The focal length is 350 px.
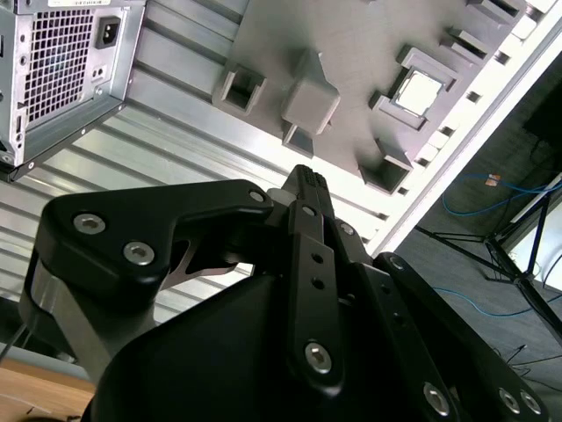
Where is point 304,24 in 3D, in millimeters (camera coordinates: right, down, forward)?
(21, -165, 308)

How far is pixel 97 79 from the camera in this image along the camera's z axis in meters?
0.307

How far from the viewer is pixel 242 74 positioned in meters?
0.322

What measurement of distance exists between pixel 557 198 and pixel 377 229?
3.740 ft

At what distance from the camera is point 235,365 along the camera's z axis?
6.3 cm

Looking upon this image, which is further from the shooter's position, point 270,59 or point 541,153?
point 541,153

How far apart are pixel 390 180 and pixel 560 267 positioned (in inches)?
56.25

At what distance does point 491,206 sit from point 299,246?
151.7 centimetres

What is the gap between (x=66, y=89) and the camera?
10.28 inches

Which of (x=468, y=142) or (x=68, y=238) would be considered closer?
(x=68, y=238)

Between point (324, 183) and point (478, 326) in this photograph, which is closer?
point (324, 183)

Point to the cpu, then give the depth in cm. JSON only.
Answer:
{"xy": [419, 92], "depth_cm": 32.2}

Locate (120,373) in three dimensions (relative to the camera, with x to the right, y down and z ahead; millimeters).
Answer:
(-25, 26, 54)

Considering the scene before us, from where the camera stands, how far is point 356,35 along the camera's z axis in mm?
311

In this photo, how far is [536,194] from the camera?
1.080 m

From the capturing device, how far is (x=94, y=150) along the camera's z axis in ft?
1.270

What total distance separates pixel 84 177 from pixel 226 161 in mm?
172

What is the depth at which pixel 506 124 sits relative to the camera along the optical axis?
1.192 metres
